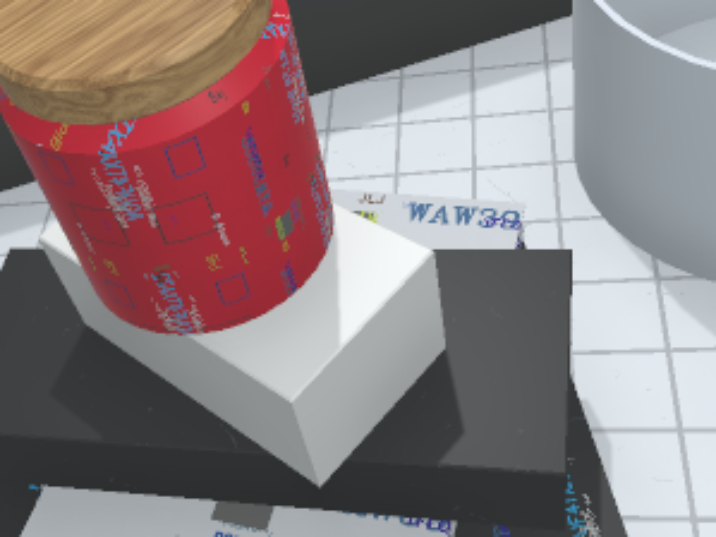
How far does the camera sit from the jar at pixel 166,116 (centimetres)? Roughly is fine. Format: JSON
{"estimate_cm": 26}

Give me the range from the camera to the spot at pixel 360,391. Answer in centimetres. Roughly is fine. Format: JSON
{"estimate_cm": 33}

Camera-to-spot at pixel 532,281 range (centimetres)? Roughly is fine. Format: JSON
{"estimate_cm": 39}

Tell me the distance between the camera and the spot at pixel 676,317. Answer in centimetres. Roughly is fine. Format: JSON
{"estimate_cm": 46}

